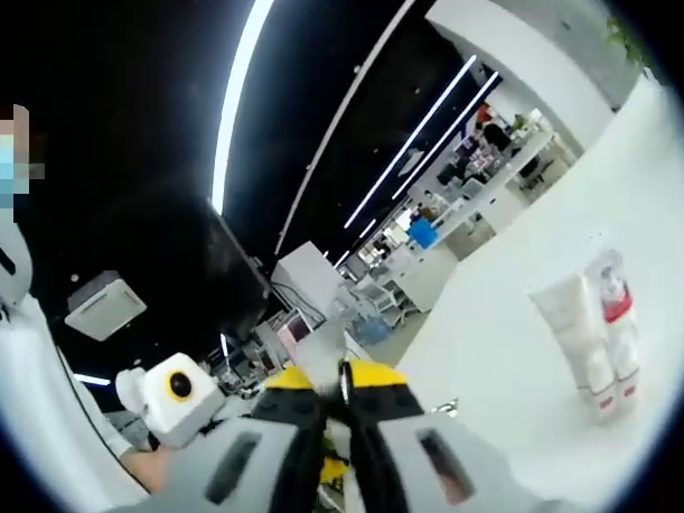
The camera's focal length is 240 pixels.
The point at 244,141 sits two hundred four centimetres from the camera.
The white table at 497,360 appears at a camera distance of thirty-five centimetres.
The range from the camera to the point at 498,414 is twenty-three centimetres.
Looking at the point at 283,128 and the point at 165,154, the one further back is the point at 283,128.
The segment joining the point at 165,154 and the white table at 497,360 has a length of two hundred thirty-five centimetres.
Going straight from the point at 451,128 to the point at 498,414 covers six hundred twenty-seven centimetres.
Looking at the point at 354,120 and the point at 451,128, the one further back is the point at 451,128.
